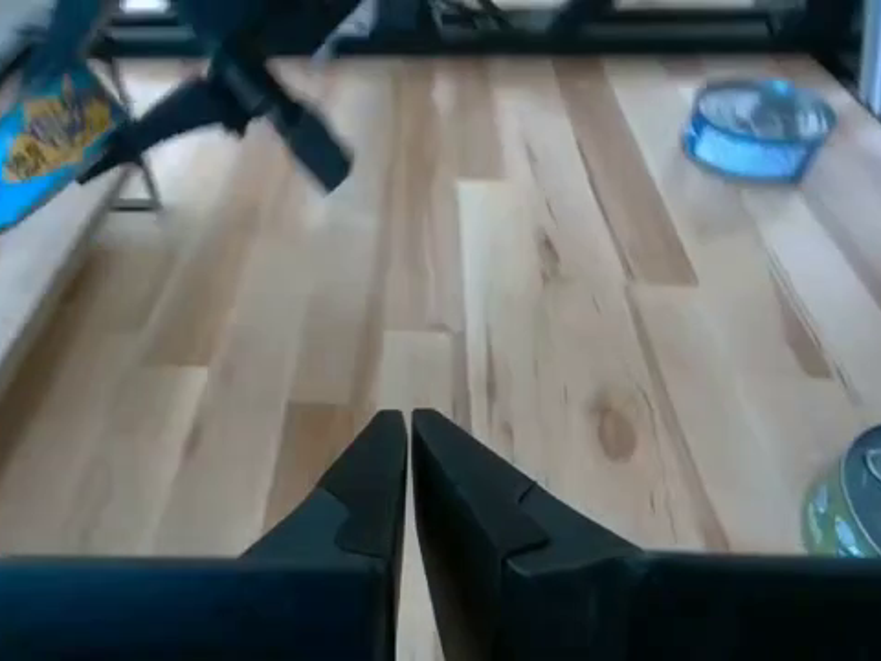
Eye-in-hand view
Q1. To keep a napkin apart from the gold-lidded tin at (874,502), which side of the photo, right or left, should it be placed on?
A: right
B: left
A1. B

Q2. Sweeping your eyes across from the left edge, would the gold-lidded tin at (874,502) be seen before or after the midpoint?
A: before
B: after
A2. B

